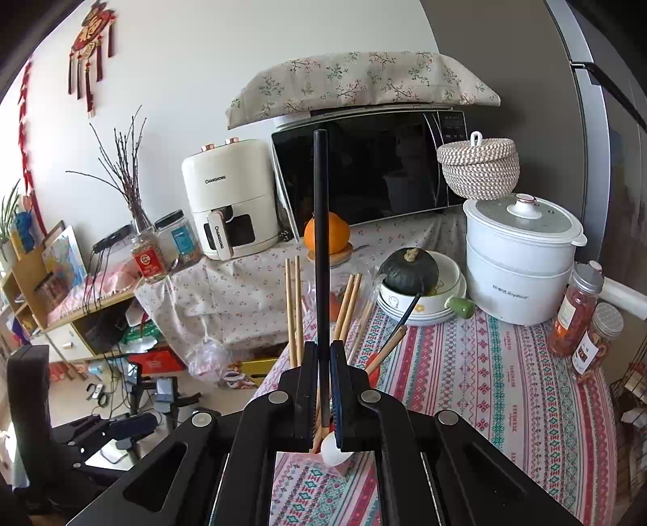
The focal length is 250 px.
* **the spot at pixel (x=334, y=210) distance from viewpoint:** 52.8 cm
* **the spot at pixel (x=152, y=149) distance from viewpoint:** 61.5 cm
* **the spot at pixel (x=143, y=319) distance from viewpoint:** 69.0 cm
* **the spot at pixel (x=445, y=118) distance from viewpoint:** 41.9 cm
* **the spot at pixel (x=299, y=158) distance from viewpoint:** 45.5 cm
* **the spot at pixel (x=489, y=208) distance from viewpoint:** 34.7 cm
